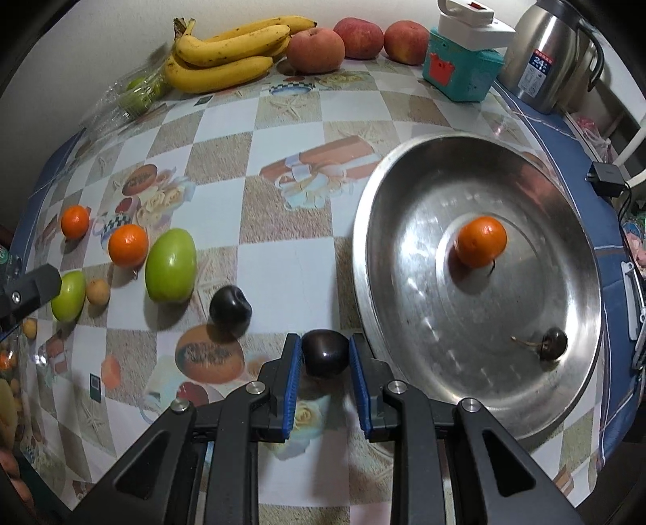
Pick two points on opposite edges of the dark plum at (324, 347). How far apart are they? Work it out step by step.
Physical span ≈ 2.6 cm
Edges: (324, 329), (326, 378)
Apparent span = √((326 − 324)² + (378 − 329)²) = 49 px
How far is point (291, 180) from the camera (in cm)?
17.8
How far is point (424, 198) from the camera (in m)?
0.165
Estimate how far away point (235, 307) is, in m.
0.134
